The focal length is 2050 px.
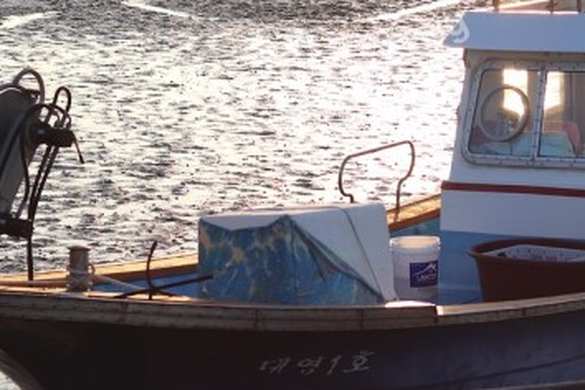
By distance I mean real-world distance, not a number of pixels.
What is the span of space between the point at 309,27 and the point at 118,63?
385 cm

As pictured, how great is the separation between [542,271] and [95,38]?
55.5ft

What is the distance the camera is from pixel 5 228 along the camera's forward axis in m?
11.4

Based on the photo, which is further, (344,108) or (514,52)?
(344,108)

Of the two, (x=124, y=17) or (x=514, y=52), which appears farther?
(x=124, y=17)

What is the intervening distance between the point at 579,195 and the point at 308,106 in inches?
428

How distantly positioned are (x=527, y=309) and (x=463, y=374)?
54 cm

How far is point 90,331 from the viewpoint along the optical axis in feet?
36.8

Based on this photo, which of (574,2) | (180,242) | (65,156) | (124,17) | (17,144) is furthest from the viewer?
(124,17)

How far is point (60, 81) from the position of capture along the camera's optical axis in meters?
25.5

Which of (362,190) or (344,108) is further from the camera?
(344,108)

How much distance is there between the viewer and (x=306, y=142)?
21.6 m

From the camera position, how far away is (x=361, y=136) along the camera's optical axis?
71.9ft

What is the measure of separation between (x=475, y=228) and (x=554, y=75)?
112 cm

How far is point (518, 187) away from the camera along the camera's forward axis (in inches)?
513

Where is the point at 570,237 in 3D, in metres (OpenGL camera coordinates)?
(1.77, -0.27, -12.98)

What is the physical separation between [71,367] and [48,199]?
8.16 m

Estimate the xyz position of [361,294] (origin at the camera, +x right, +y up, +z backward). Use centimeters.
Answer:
(41, -59, -1210)

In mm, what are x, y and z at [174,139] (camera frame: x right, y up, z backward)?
(-1258, 592, -21924)

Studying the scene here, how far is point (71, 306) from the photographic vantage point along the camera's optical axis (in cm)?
1105

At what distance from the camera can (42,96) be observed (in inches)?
459

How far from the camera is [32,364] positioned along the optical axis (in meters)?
11.5

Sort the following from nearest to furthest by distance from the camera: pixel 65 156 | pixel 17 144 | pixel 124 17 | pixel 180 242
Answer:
pixel 17 144, pixel 180 242, pixel 65 156, pixel 124 17
